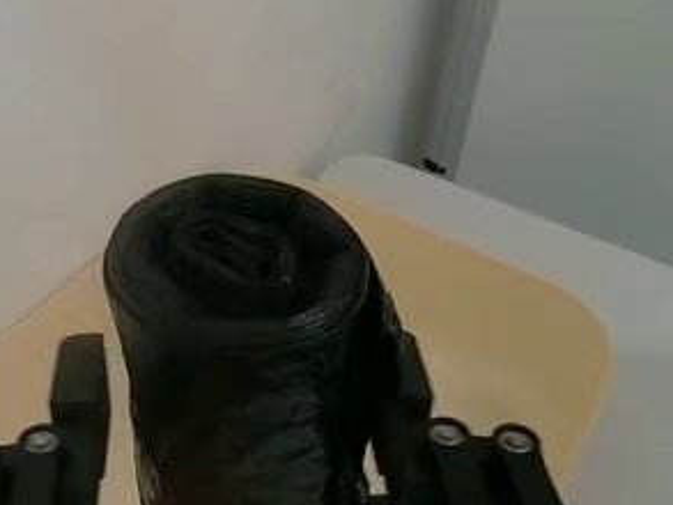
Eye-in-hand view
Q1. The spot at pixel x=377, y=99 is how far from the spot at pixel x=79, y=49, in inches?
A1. Roughly 15.5in.

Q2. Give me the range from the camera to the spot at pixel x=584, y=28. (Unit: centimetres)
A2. Roughly 74.6cm.

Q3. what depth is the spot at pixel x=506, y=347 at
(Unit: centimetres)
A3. Roughly 51.2cm.

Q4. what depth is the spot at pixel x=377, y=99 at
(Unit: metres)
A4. Roughly 0.751m.

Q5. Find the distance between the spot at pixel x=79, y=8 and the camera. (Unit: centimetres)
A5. Roughly 37.5cm.

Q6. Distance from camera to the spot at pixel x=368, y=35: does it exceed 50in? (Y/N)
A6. N.

